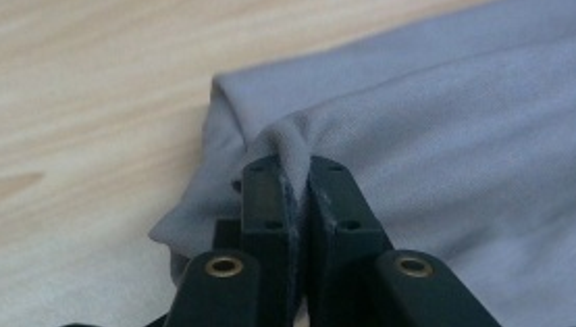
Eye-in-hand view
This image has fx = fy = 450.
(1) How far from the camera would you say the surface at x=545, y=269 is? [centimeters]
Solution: 13.8 cm
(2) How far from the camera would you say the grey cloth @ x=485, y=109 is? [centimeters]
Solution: 14.2 cm
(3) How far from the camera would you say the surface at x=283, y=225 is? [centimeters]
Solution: 7.9 cm
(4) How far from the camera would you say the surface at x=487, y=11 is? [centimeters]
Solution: 20.5 cm
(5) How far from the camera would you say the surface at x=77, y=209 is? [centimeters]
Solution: 14.6 cm
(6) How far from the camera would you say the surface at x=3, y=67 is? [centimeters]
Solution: 17.6 cm
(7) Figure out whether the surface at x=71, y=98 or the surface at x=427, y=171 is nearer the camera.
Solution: the surface at x=427, y=171
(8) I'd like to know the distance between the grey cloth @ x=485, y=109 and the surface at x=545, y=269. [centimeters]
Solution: 5.1 cm
